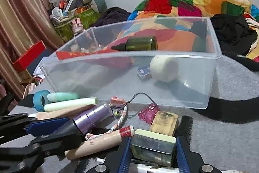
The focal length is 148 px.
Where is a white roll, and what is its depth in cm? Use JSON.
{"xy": [164, 68], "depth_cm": 14.0}
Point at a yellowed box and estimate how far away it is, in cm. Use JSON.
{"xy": [164, 123], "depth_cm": 14.8}
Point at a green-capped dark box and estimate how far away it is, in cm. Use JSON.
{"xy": [153, 147], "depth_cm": 11.0}
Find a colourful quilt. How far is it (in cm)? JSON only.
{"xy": [215, 3], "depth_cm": 61.4}
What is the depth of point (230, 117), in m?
0.15
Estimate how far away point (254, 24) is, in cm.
51.7
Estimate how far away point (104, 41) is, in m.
0.30
